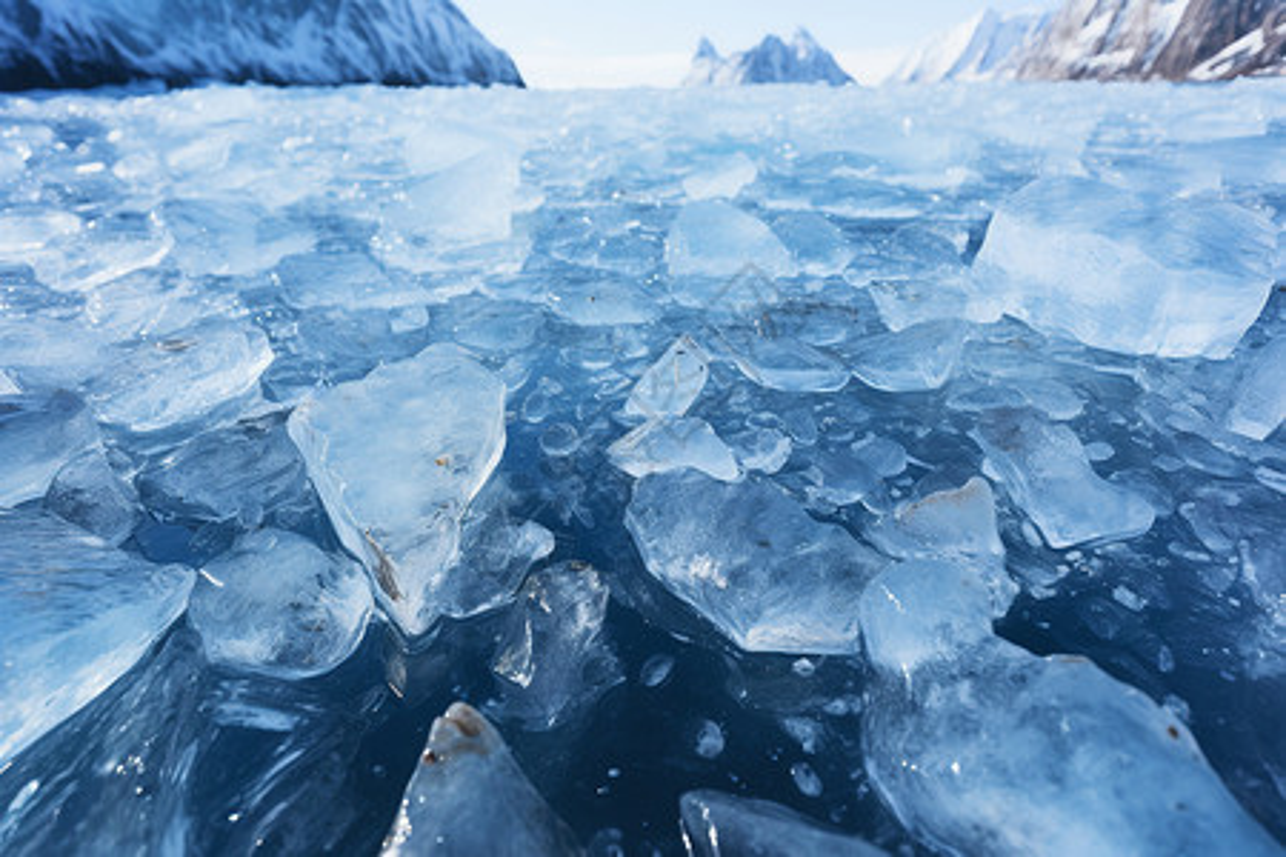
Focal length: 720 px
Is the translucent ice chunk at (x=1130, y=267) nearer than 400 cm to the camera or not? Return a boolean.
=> True
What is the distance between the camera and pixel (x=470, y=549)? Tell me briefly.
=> From the lens, pixel (x=470, y=549) is about 120.2 cm away.
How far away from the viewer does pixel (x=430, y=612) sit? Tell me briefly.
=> The camera sees pixel (x=430, y=612) at a depth of 111.0 cm.
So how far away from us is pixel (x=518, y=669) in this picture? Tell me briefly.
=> The distance from the camera to pixel (x=518, y=669) is 103.6 cm.
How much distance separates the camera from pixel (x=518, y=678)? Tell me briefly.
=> The camera sees pixel (x=518, y=678) at a depth of 103.0 cm.
